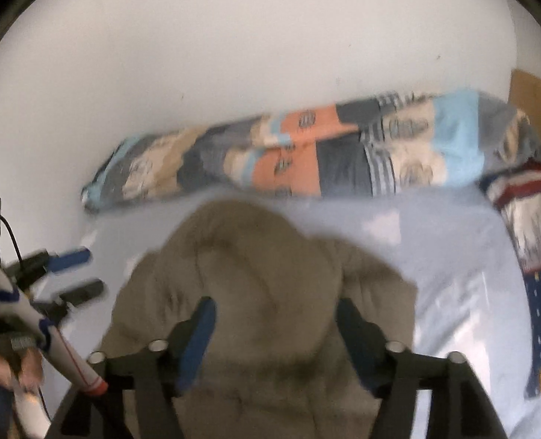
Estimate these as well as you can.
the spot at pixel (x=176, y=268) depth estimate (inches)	12
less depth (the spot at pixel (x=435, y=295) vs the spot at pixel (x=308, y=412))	spot at pixel (x=308, y=412)
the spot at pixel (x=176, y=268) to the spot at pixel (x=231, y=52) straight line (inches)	36
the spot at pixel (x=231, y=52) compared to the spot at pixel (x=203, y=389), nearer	spot at pixel (x=203, y=389)
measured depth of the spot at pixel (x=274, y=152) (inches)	23
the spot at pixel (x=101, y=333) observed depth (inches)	14
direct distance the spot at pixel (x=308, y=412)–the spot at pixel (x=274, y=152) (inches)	22
